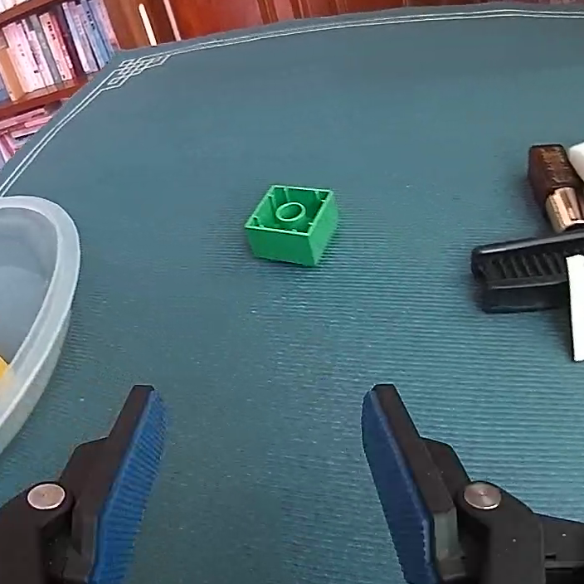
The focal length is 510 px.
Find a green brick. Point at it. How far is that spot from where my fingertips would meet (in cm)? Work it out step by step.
Where the fingertips would meet: at (262, 407), depth ≈ 12.9 cm
Green brick: at (292, 224), depth ≈ 22.4 cm
Ahead = object depth − fingertip depth = 22.4 − 12.9 = 9.5 cm
Right of the fingertips ≈ 1.4 cm
Down from the fingertips ≈ -5.5 cm
Total distance = √(ahead² + right² + down²) = √(9.5² + 1.4² + (-5.5)²) = 11.1 cm
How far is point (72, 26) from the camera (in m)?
1.124
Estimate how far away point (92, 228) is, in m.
0.303
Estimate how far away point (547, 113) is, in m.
0.273
